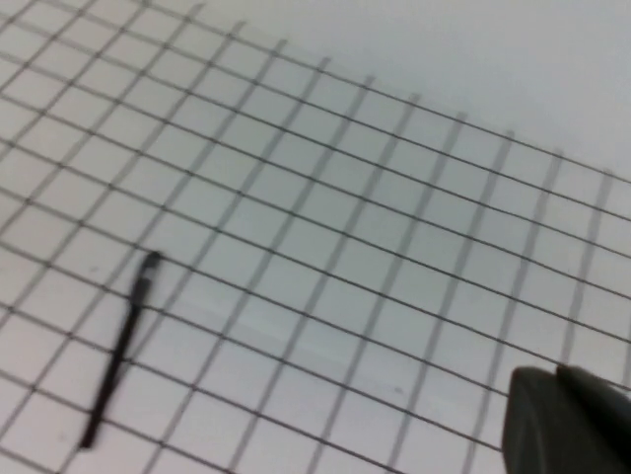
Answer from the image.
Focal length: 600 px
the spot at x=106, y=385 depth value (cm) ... 39
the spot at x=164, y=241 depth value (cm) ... 46
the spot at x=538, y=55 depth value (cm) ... 49
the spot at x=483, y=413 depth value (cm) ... 42
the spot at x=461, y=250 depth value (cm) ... 48
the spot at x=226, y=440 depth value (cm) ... 39
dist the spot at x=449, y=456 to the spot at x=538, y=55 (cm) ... 32
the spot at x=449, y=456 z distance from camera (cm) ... 40
